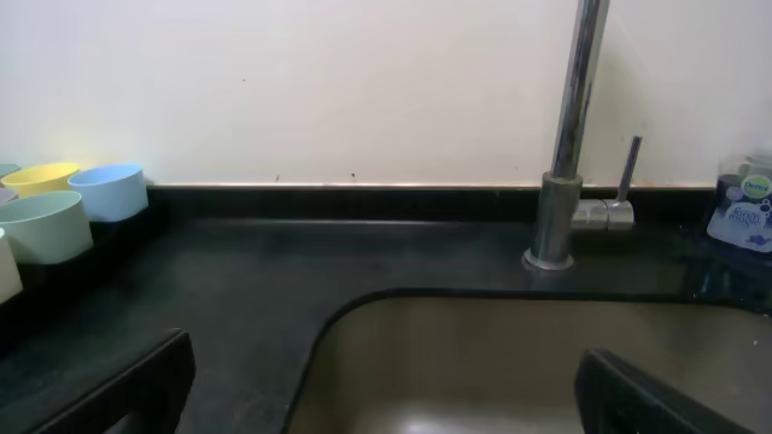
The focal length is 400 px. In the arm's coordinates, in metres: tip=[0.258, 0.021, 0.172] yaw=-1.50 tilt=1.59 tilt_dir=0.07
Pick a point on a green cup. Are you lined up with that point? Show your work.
Green cup: pixel (45, 226)
Going straight down, the gripper lands: below the picture
Error right in the picture ≈ -0.328 m
Error up in the picture ≈ 0.248 m
Picture right, in the arm's axes = (cos(yaw), sin(yaw)) = (cos(-1.50), sin(-1.50)) = (0.071, -0.997)
Picture up, in the arm's axes = (-sin(yaw), cos(yaw)) = (0.997, 0.071)
Move = error right * picture right + error up * picture up = -0.328 * (0.071, -0.997) + 0.248 * (0.997, 0.071) = (0.224, 0.345) m
New position = tip + move = (0.258, 0.021) + (0.224, 0.345) = (0.482, 0.366) m
Length of the move = sqrt(0.224^2 + 0.345^2) = 0.411 m
Lined up (within 0.02 m)? 0.411 >= 0.02, so no
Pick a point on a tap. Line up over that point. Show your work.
Tap: pixel (567, 144)
Going straight down, the gripper lands: below the picture
Error right in the picture ≈ 0.158 m
Error up in the picture ≈ 0.282 m
Picture right, in the arm's axes = (cos(yaw), sin(yaw)) = (cos(-1.50), sin(-1.50)) = (0.071, -0.997)
Picture up, in the arm's axes = (-sin(yaw), cos(yaw)) = (0.997, 0.071)
Move = error right * picture right + error up * picture up = 0.158 * (0.071, -0.997) + 0.282 * (0.997, 0.071) = (0.292, -0.138) m
New position = tip + move = (0.258, 0.021) + (0.292, -0.138) = (0.550, -0.117) m
Length of the move = sqrt(0.292^2 + (-0.138)^2) = 0.323 m
Lined up before the move (within 0.02 m)? 0.323 >= 0.02, so no
